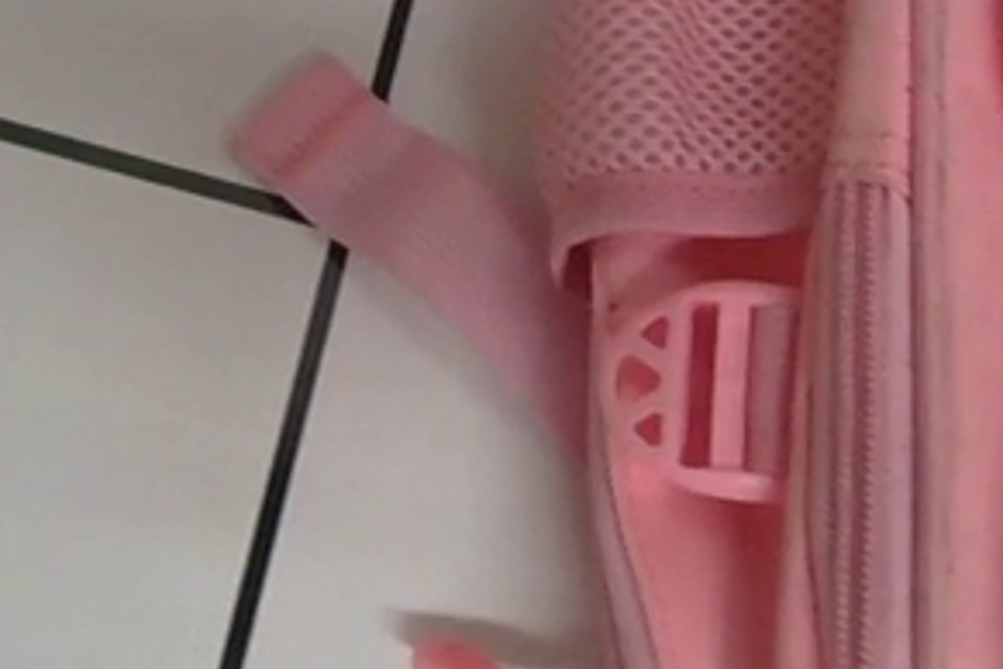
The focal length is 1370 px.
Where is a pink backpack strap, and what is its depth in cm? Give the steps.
Pixel: (380, 184)
Edges: (410, 291), (499, 190)
Size in the image = √((499 − 410)² + (291 − 190)²) = 135 px
Actual size ≈ 2.4 cm
Depth = focal length × actual size / size in the image = 1370 × 2.4 / 135 = 24.4 cm
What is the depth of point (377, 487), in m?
0.229
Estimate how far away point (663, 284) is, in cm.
21.3
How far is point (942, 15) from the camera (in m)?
0.211
